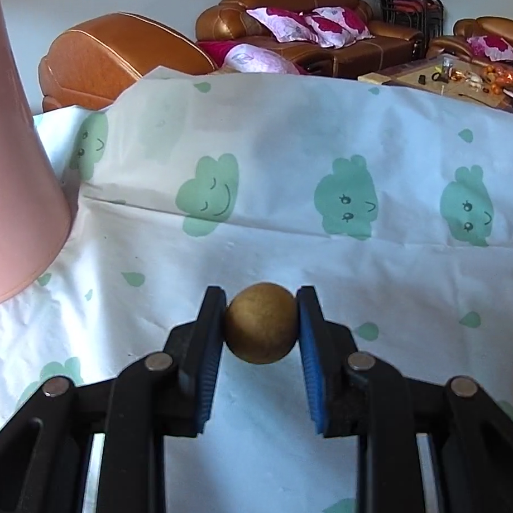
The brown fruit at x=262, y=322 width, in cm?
My estimate is 2.3 cm.
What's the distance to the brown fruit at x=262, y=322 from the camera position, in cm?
10.1 cm.
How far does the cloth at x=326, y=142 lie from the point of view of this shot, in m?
Depth: 0.239 m.
